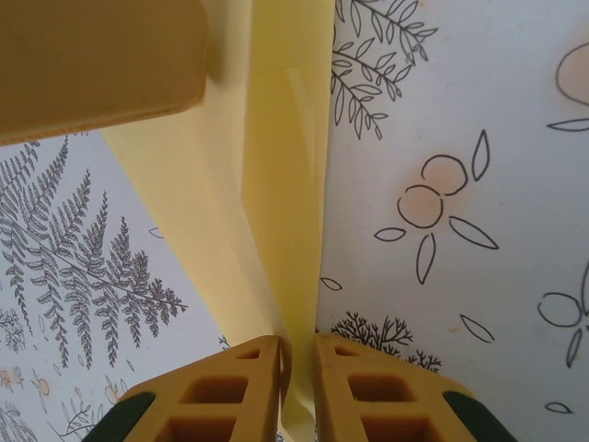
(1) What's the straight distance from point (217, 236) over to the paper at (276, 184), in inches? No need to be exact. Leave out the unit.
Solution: 1
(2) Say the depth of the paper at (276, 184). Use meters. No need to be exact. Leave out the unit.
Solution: 0.09
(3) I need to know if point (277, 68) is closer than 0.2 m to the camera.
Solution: yep
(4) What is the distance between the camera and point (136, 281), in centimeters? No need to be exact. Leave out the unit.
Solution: 13
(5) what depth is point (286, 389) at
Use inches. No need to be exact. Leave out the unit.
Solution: 4
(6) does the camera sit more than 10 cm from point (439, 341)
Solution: nope
